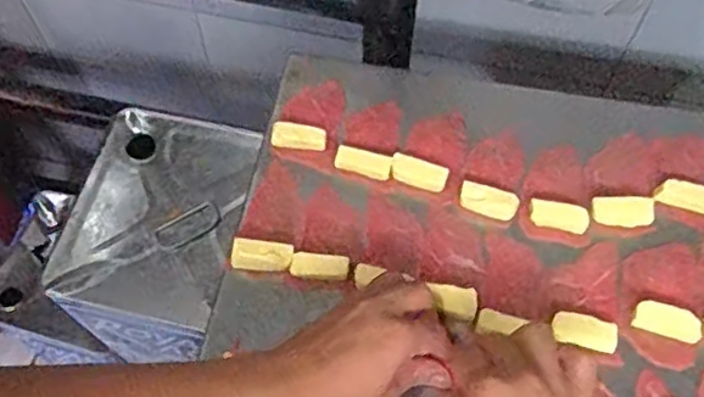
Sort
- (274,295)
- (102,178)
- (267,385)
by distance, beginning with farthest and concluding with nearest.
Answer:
(102,178) → (274,295) → (267,385)

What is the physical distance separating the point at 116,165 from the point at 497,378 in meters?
0.54

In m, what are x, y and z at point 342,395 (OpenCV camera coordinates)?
(-0.006, 0.124, 0.441)

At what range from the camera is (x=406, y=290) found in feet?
1.60

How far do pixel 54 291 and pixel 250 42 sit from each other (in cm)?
61.7

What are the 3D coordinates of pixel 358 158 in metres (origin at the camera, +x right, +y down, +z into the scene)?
(0.006, -0.034, 0.593)

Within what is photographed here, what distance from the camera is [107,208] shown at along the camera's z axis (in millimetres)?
773

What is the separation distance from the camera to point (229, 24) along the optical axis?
3.847 ft

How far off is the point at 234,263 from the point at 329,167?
118 millimetres

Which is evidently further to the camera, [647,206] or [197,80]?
[197,80]

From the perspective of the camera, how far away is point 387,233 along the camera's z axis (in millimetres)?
573

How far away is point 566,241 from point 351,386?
0.779ft

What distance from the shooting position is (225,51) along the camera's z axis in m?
1.22

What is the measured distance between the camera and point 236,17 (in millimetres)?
1161

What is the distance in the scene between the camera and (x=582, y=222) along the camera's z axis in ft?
1.87

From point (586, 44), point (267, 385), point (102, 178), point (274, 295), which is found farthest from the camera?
point (586, 44)

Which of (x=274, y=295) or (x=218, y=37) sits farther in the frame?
(x=218, y=37)

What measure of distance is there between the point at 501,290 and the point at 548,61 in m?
0.50

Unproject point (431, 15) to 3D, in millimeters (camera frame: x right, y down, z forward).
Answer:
(103, -237, 901)

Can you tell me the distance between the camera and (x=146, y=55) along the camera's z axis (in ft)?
4.00

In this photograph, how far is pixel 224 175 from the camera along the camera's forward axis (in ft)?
2.62

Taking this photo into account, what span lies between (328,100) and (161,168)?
0.872ft

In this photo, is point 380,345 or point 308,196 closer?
point 380,345
